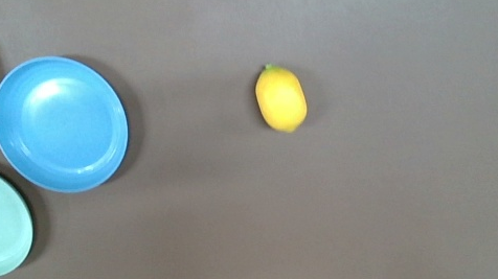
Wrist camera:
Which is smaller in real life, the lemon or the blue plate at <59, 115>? lemon
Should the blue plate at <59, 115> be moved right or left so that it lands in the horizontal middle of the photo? right
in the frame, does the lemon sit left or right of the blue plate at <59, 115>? right
